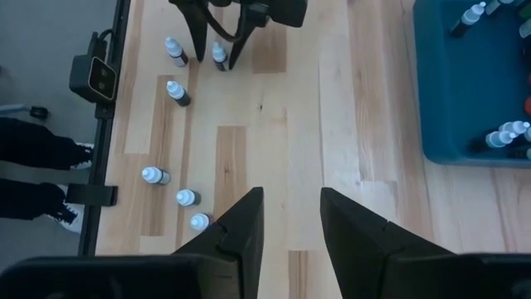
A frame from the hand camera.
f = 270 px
Operator: Move the end effector until it points at the white bottle cap at column 174, row 48 — how far in each direction, sideways and vertical?
Robot: Centering the claw on the white bottle cap at column 174, row 48 means moving it 12.7 centimetres left and 5.9 centimetres up.
Operator: How far in front of the end effector tip, along its axis, is the white bottle cap at column 174, row 48?
Robot: Depth-wise, along the approach, the white bottle cap at column 174, row 48 lies in front of the fingers by 26.6 centimetres.
